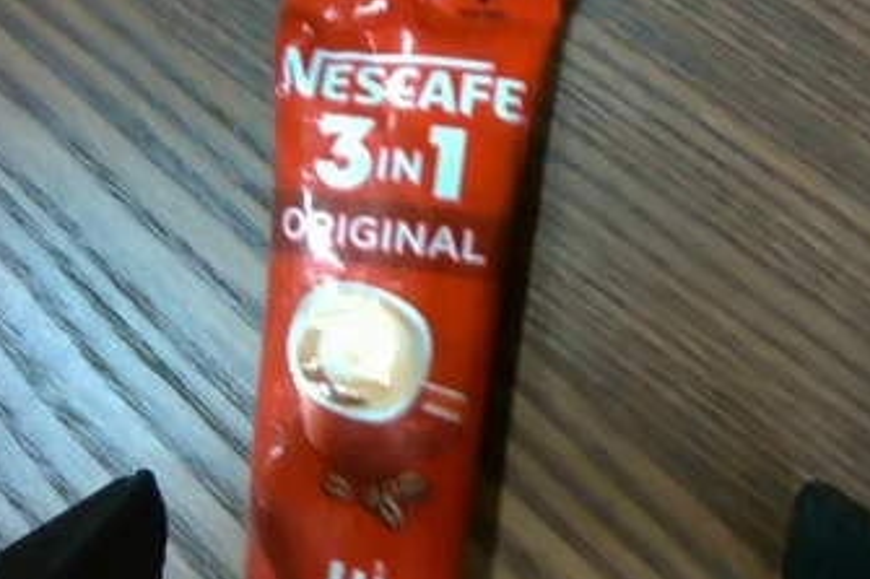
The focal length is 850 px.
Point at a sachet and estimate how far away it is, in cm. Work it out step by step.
Location: (393, 268)
Edges: (268, 291), (519, 310)
Span in the image = sqrt((519 - 268)^2 + (310 - 291)^2) = 252 px
Physical span ≈ 3.2 cm
Distance = focal length * physical span / span in the image = 850 * 3.2 / 252 = 10.8 cm
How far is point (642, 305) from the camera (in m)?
0.106
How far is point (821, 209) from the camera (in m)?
0.102
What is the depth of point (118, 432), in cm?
12.2
